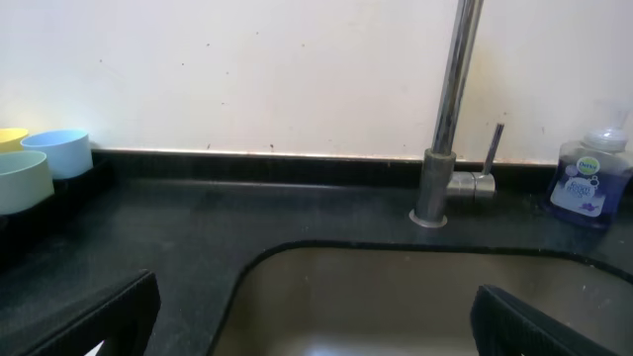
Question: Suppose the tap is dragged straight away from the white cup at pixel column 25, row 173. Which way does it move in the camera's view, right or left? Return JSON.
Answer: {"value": "right"}

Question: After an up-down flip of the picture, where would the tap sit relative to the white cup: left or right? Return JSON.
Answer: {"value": "right"}

